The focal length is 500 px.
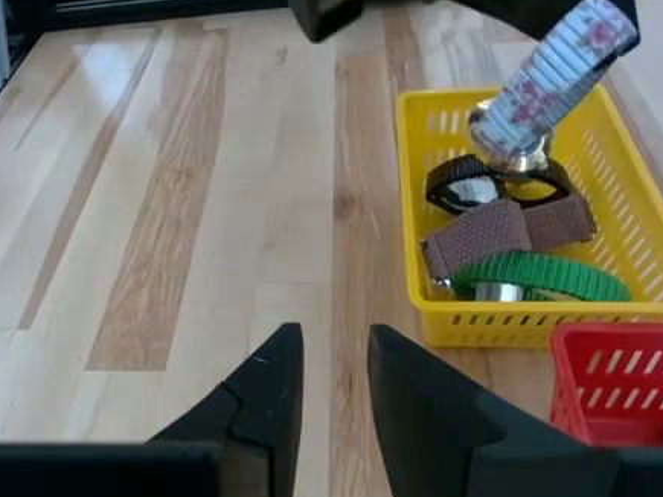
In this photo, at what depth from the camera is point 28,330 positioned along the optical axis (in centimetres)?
27.4

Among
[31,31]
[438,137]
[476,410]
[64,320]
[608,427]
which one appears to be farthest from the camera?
[31,31]

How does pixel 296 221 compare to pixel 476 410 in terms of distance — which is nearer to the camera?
pixel 476 410

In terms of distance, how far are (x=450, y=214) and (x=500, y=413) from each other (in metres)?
0.242

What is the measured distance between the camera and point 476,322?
0.709ft

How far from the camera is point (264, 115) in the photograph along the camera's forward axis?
0.391 metres

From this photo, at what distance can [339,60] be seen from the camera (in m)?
0.435

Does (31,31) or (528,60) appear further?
(31,31)

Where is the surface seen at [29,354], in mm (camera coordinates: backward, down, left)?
(-263, 60, 170)

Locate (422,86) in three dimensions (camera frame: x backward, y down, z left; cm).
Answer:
(-40.1, -12.8, -7.1)

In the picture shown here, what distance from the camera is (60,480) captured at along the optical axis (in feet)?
0.112

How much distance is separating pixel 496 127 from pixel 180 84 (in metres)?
0.310

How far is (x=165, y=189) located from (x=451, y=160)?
0.194 m

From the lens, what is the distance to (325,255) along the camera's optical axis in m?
0.297

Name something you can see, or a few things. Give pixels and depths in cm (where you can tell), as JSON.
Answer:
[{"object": "green band", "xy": [532, 273]}, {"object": "dark ring", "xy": [470, 182]}, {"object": "patterned white strap", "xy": [557, 75], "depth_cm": 19.2}, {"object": "brown strip", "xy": [494, 234], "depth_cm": 21.7}]

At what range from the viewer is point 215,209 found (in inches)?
12.90

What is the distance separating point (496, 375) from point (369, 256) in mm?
95

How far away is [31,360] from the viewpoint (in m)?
0.261
